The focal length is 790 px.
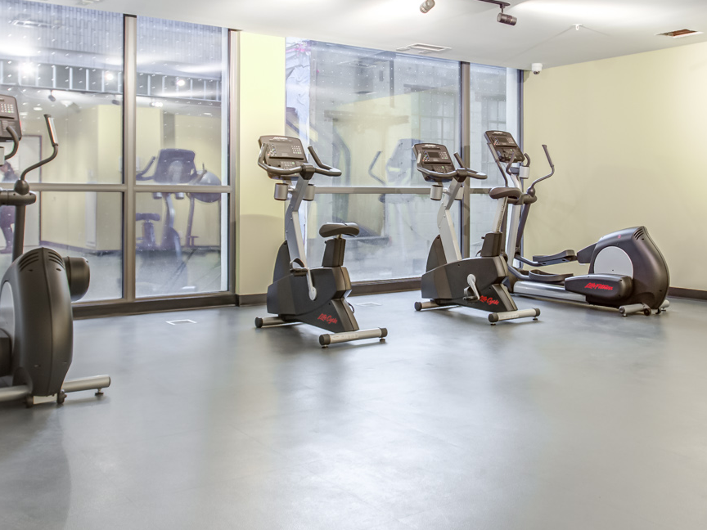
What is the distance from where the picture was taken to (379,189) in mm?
8340

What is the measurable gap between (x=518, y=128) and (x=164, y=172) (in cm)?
440

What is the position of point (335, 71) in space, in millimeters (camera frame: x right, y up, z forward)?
(-181, 2068, 8203)

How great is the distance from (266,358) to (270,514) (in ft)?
8.26

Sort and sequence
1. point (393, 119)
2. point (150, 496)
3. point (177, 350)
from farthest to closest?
point (393, 119), point (177, 350), point (150, 496)

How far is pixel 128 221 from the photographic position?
702 centimetres

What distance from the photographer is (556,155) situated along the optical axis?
904cm

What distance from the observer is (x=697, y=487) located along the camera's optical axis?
2808 mm

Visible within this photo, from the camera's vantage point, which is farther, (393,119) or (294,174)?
(393,119)

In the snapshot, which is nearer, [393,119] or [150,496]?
[150,496]

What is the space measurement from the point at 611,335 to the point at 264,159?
2935mm

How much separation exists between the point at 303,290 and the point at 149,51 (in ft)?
9.09

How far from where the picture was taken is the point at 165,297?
725 centimetres

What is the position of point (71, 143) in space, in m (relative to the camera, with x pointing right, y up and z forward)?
(-2.40, 1.07, 6.85)

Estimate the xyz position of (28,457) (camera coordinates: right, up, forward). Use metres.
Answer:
(-1.26, -0.73, 3.30)

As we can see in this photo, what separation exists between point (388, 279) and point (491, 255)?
76.1 inches

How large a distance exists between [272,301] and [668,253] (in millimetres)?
4190

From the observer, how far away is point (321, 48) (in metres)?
8.09

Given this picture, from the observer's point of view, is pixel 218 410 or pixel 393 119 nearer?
pixel 218 410

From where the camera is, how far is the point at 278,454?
3264 mm

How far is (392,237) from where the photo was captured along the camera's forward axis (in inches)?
340

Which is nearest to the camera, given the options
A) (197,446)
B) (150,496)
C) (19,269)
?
(150,496)

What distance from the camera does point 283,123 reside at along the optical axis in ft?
25.1
